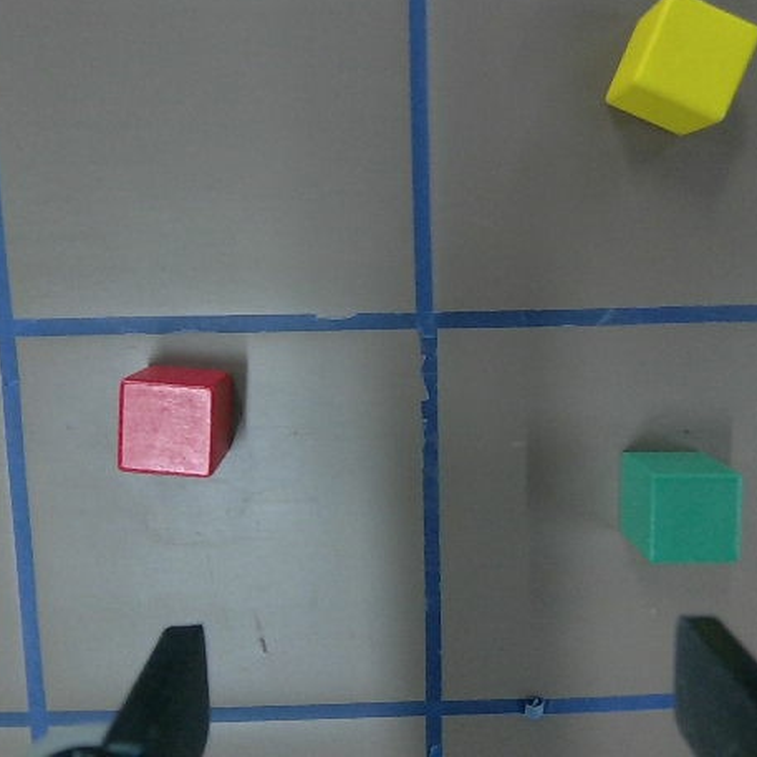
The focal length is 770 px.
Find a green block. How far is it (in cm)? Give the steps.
Pixel: (681, 499)
Edge pixels: (620, 507), (741, 507)
Apparent size = 741 - 620 = 121 px
True size ≈ 6.4 cm
Distance from the camera = focal length × true size / apparent size = 770 × 6.4 / 121 = 40.7 cm
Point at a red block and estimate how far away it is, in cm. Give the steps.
Pixel: (178, 409)
Edge pixels: (173, 475), (178, 369)
Apparent size = √((178 - 173)² + (475 - 369)²) = 106 px
True size ≈ 5.7 cm
Distance from the camera = focal length × true size / apparent size = 770 × 5.7 / 106 = 41.4 cm
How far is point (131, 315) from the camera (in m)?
0.437
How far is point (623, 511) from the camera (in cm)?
45.0
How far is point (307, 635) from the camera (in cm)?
46.5
